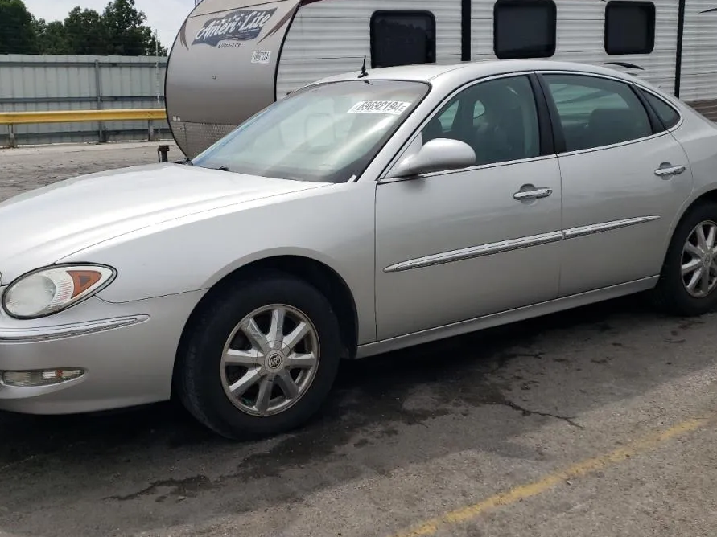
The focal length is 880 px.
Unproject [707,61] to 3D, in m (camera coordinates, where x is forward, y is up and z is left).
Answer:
(11.68, 2.73, -4.60)

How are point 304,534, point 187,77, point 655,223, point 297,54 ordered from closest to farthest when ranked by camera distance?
point 304,534 < point 655,223 < point 297,54 < point 187,77

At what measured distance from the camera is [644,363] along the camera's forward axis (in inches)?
183

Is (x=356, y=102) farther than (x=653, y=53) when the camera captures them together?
No

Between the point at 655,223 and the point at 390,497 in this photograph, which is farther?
the point at 655,223

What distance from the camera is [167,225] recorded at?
349 cm

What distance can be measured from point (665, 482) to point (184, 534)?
177 cm

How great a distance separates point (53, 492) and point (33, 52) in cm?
2548

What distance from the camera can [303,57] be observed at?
8404 millimetres

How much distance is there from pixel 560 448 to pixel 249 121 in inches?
103

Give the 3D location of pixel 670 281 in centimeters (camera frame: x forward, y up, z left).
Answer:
(523, -8, -184)

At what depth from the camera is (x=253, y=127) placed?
4.92 m

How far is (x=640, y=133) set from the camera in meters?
5.10

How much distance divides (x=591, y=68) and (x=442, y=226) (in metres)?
1.68

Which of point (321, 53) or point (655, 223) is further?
point (321, 53)

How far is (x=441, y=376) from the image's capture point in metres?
4.52

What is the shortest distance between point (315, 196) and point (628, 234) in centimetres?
199

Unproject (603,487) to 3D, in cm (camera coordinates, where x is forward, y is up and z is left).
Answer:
(329, -81, -91)

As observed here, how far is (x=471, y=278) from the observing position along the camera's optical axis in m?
4.25

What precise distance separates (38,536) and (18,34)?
24585mm

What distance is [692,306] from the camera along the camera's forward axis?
5.34 meters

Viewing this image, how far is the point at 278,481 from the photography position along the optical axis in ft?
11.0

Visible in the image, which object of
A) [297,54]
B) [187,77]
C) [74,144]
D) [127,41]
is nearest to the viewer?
[297,54]
